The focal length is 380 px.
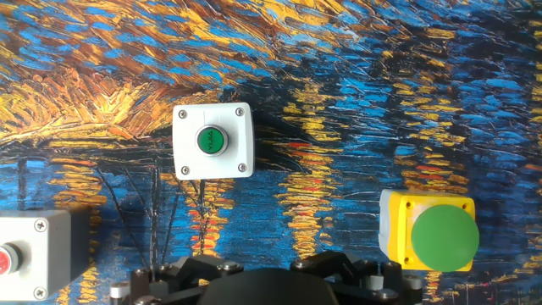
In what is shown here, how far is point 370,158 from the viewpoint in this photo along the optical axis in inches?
16.87

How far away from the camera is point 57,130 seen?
0.422 metres

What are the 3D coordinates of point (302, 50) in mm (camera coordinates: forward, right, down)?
(428, 33, -110)

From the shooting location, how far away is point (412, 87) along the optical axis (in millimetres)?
430

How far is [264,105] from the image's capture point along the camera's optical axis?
42.6cm

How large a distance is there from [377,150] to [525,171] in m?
0.169

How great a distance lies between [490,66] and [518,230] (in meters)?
0.187

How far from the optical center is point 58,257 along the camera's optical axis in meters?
0.355

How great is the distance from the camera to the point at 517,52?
0.432 metres

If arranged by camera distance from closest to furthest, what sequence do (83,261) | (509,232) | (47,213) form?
(47,213), (83,261), (509,232)

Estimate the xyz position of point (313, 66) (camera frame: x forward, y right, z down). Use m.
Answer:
(0.428, 0.045, -0.092)

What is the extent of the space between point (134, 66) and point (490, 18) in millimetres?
402

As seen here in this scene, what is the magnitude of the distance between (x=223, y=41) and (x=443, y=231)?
0.296 m

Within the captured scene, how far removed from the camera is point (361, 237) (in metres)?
0.428

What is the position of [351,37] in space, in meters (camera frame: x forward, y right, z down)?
(0.429, 0.087, -0.125)

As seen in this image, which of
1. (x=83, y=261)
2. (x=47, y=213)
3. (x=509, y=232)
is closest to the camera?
(x=47, y=213)

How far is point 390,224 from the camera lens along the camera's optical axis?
15.24 inches

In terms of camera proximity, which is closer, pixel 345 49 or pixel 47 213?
pixel 47 213

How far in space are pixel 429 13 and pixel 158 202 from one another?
0.368 meters

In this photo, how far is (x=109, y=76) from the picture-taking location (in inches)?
16.70

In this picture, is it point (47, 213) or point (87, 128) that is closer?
point (47, 213)

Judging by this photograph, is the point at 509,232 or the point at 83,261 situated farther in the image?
the point at 509,232

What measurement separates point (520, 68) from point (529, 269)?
8.95 inches
